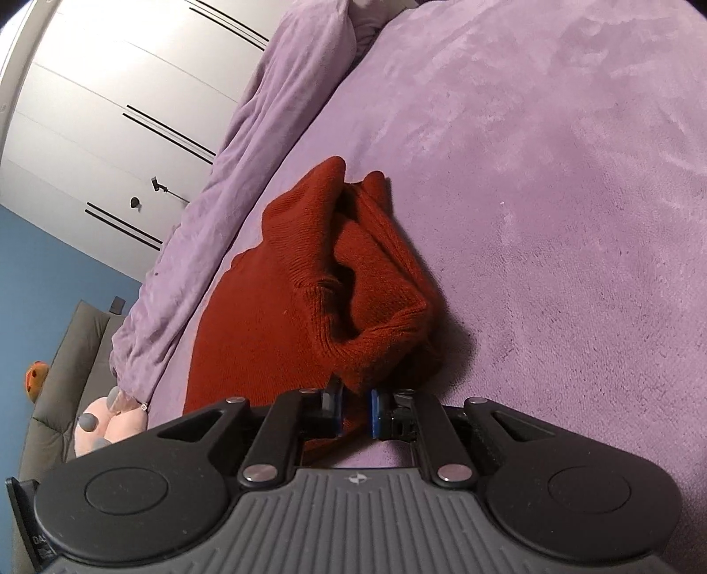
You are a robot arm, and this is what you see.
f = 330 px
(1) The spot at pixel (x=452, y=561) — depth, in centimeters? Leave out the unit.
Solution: 3.5
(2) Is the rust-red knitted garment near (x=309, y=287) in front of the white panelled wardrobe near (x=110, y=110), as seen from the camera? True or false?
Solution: True.
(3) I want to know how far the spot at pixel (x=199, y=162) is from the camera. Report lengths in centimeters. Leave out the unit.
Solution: 190.1
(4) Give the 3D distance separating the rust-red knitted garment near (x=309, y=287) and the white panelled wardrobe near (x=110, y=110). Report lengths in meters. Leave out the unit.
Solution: 2.430
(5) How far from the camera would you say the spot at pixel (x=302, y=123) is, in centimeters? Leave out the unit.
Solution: 60.4
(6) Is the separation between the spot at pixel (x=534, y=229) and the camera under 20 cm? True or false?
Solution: True.
